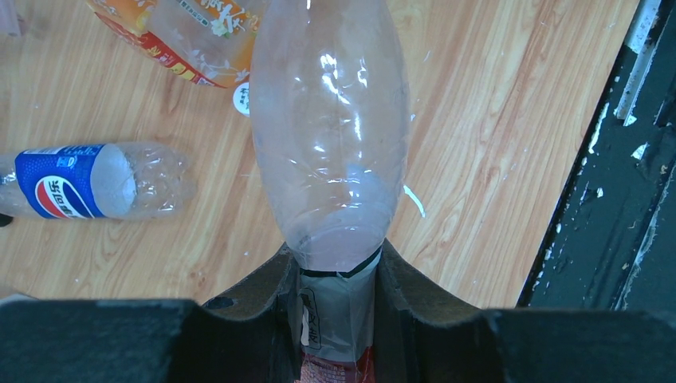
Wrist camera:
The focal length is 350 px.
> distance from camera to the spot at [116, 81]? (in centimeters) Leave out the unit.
33.7
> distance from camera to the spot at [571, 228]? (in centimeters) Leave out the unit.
28.2
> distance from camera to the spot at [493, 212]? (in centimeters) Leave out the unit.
29.0
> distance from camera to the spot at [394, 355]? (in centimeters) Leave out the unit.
8.2
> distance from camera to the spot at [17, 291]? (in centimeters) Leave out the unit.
35.4
